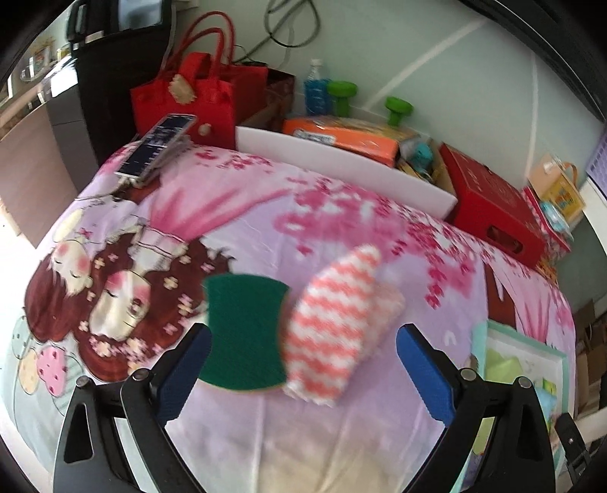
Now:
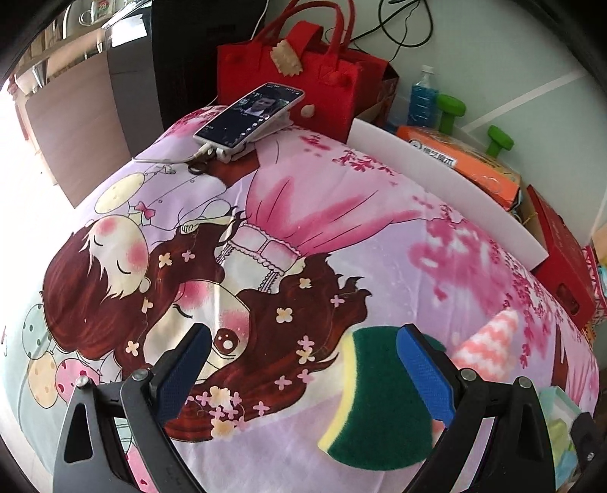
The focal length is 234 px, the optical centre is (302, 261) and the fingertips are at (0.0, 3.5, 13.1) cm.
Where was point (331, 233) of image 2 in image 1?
[206, 221]
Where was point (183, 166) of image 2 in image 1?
[109, 197]
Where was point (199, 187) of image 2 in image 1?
[119, 209]
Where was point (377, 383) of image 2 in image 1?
[222, 315]
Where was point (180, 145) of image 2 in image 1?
[106, 182]
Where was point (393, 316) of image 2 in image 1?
[253, 272]
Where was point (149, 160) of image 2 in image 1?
[86, 197]
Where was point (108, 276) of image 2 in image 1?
[66, 282]
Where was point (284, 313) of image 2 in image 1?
[170, 281]
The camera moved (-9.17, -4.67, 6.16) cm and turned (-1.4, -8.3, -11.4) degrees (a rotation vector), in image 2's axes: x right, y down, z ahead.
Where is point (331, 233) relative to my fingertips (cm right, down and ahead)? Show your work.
Same point in image 1: (206, 221)
Lens distortion: too large to triangulate
Depth by eye ≈ 21.6 cm
Right of the camera = (x - centre x) · depth / focal length = (331 - 302) · 21.6 / 234 = 2.7 cm
Down from the camera = (y - centre y) · depth / focal length = (233 - 261) · 21.6 / 234 = -2.6 cm
From the fingertips = (right, down, depth) - fingertips = (2.7, -2.6, 21.6) - (0.0, 3.5, 13.1) = (2.7, -6.1, 8.5) cm
Between the fingers? no
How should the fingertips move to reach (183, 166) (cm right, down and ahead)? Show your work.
Same point in image 1: (109, 197)
Lens distortion: too large to triangulate
Depth by eye ≈ 22.6 cm
Right of the camera ≈ -13.6 cm
Down from the camera ≈ -10.8 cm
From the fingertips = (right, down, depth) - fingertips = (-13.6, -10.8, 22.6) - (0.0, 3.5, 13.1) = (-13.6, -14.3, 9.5) cm
Between the fingers? no
